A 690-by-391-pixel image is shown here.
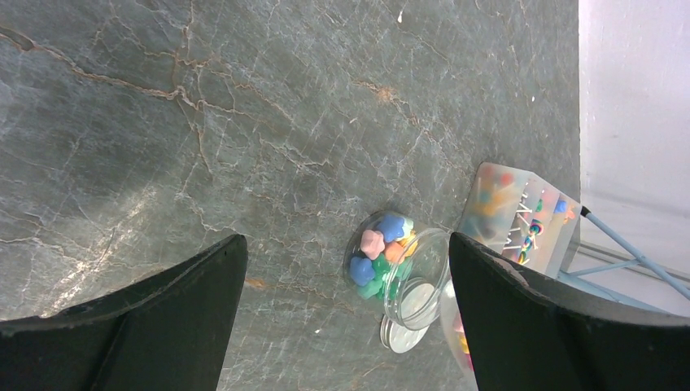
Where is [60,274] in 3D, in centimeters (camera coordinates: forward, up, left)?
(16.1, -3.6, 13.4)

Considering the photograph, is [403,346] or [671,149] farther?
[671,149]

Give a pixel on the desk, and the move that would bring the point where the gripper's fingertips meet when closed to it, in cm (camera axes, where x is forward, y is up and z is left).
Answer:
[203,122], offset (3.6, 5.8, 7.6)

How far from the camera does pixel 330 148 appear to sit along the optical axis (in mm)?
250

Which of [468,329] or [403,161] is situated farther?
[403,161]

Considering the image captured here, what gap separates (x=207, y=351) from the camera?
0.351ft

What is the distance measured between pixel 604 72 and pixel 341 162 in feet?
1.782

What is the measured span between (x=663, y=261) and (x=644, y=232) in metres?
0.110

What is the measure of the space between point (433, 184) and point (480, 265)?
24.8cm

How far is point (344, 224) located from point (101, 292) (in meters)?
0.163

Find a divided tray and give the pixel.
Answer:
[520, 215]

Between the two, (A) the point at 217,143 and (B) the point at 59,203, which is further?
(A) the point at 217,143

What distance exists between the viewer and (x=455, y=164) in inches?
14.69

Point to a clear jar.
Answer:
[424,282]

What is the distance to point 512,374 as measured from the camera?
0.297 feet

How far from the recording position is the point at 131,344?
0.071 meters

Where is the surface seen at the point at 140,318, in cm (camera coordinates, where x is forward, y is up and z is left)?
(7.3, -2.6, 4.4)

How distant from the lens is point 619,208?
2.546 feet

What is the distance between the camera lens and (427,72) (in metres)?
0.300

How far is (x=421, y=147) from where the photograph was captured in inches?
12.70
